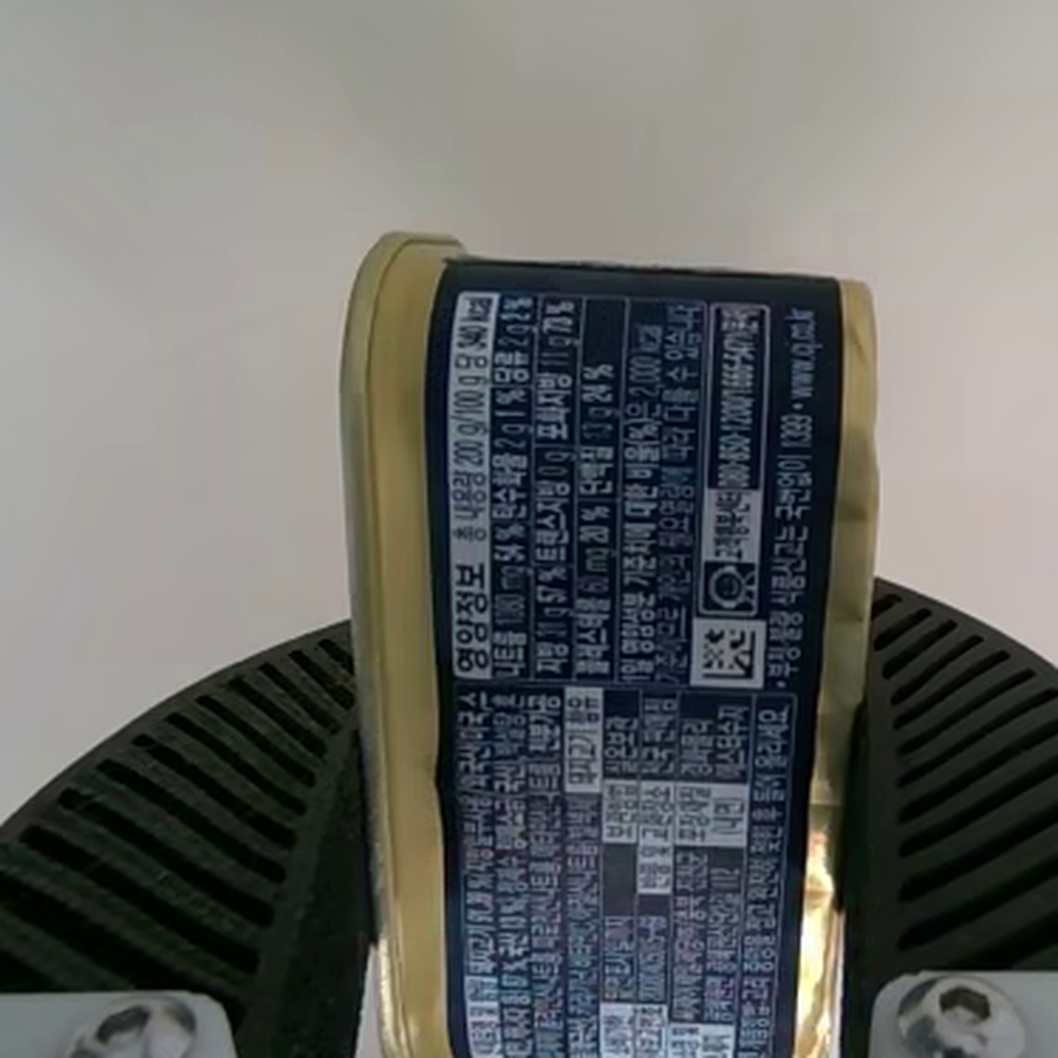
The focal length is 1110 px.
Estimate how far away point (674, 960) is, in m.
0.113
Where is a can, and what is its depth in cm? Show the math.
Position in the image: (612, 471)
Opposite edges: (357, 659), (864, 659)
Apparent size = 864 - 357 = 507 px
Real size ≈ 4.8 cm
Distance from the camera = focal length * real size / apparent size = 1110 * 4.8 / 507 = 10.5 cm
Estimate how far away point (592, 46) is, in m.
0.204
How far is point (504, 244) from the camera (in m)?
0.212
